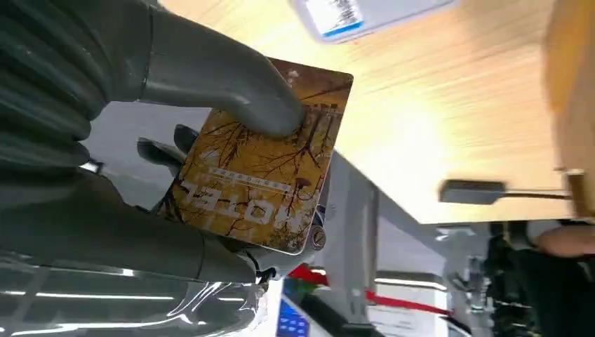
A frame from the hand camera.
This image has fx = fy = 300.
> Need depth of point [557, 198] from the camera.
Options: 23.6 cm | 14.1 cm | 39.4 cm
39.4 cm
